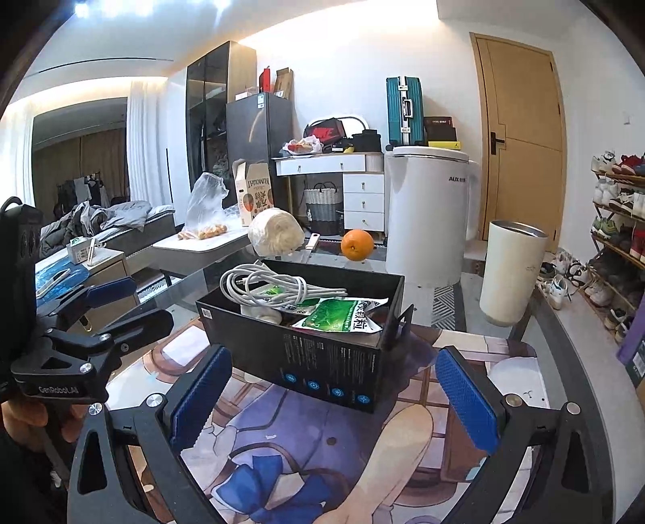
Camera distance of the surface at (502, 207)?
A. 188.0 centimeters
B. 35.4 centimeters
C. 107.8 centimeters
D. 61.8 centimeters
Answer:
A
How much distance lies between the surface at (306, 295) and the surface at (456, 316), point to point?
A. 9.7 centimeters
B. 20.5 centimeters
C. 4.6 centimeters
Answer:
B
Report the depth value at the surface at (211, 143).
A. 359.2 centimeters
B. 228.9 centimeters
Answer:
B
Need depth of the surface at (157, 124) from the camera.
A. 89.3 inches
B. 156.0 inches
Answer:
A
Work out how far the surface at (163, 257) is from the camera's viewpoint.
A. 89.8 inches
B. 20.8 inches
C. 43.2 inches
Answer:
C
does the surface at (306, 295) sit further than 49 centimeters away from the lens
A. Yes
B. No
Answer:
B
